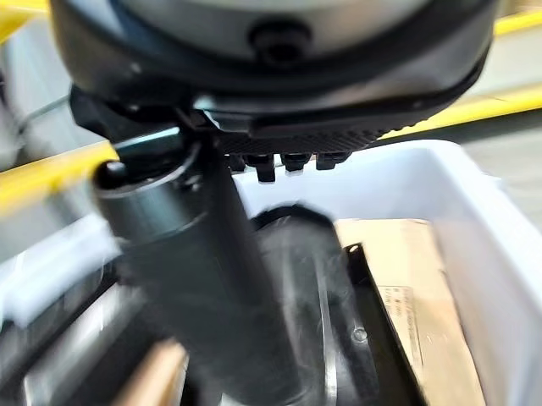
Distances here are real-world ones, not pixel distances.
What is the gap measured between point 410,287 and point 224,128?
24.2 centimetres

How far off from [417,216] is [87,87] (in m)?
0.311

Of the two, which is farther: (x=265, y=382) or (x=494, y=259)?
(x=494, y=259)

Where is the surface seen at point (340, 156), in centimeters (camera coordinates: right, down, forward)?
(2.8, -2.1, 10.0)

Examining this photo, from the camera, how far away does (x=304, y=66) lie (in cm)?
4.8

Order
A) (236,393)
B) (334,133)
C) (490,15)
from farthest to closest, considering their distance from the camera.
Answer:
(236,393)
(334,133)
(490,15)

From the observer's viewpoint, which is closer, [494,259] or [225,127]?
[225,127]

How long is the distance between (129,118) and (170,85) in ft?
0.044

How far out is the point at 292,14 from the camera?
41mm

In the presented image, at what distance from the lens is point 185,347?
0.269ft

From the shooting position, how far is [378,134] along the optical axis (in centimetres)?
6.6

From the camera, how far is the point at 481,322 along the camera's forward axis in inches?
6.74

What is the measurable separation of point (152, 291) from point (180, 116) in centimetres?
4.7

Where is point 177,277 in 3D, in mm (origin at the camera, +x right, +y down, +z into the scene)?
(-25, 18, 68)

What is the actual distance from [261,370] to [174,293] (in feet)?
0.165

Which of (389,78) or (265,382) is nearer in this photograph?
(389,78)

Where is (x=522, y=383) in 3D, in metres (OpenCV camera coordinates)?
(0.134, 0.092, 0.129)

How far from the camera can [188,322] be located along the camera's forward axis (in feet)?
0.251

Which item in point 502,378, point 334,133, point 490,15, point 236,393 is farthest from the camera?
point 502,378

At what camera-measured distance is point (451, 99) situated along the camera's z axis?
5.6 centimetres

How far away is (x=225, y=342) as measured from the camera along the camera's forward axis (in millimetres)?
83

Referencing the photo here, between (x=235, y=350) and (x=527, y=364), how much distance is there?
0.507 ft

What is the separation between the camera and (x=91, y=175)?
0.060 metres
